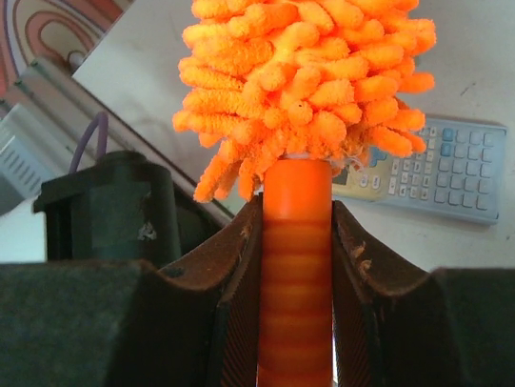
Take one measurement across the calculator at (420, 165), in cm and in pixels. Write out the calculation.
Actual span ≈ 8.1 cm
Edge pixels: (414, 209), (428, 116)
Apparent span = √((428 − 414)² + (209 − 116)²) = 94 px
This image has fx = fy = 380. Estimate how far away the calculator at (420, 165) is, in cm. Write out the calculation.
Depth = focal length × actual span ÷ apparent span = 380 × 8.1 ÷ 94 = 32.7 cm
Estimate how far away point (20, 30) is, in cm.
43.0
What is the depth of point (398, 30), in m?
0.121
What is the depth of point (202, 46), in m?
0.116
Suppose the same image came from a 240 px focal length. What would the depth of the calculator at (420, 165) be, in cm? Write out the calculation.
Depth = focal length × actual span ÷ apparent span = 240 × 8.1 ÷ 94 = 20.7 cm
